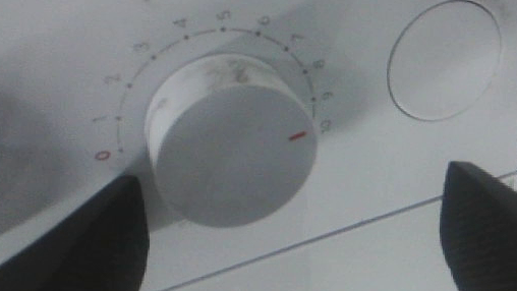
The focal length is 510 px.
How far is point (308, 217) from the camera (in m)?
0.137
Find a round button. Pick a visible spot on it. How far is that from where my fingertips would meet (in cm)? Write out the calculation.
Where the fingertips would meet: at (281, 207), depth ≈ 12.0 cm
Round button: at (444, 62), depth ≈ 13.4 cm
Ahead = object depth − fingertip depth = 13.4 − 12.0 = 1.4 cm
Right of the fingertips ≈ 4.3 cm
Down from the fingertips ≈ -3.5 cm
Straight-line distance = √(ahead² + right² + down²) = √(1.4² + 4.3² + (-3.5)²) = 5.7 cm
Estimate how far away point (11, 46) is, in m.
0.098
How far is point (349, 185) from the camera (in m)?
0.138
